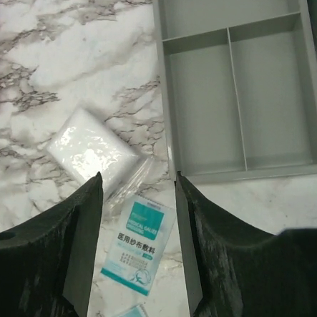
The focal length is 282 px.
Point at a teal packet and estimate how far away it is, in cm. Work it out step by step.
Location: (142, 243)
Opposite edges: (124, 285), (152, 201)
Size in the image = sqrt((152 - 124)**2 + (285 - 201)**2) = 89 px
Physical size ~ 9.9 cm
Depth = focal length * physical size / size in the image = 282 * 9.9 / 89 = 31.4 cm
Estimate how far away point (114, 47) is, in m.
0.341
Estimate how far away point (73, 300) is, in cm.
9.3
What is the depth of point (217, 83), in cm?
30.3
